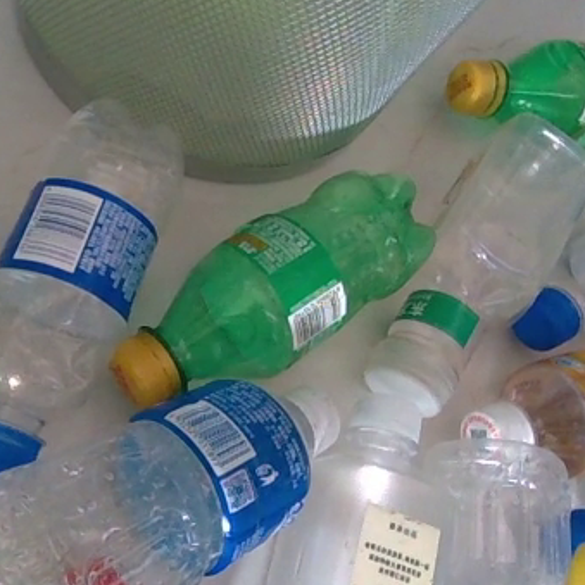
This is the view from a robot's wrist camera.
[request] In reach or out of reach: with a 400 mm straight-line reach from the fingertips, is the yellow cap near (x=145, y=371) within reach?
[reply] yes
[request] Horizontal position check: is the bottle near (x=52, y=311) right or left of the yellow cap near (x=145, y=371) in the image?
[reply] left
[request] In the image, to move the yellow cap near (x=145, y=371) to the blue label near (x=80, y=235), is the direction down or up?
[reply] up
[request] is the claw on the left of the blue label?
[reply] no
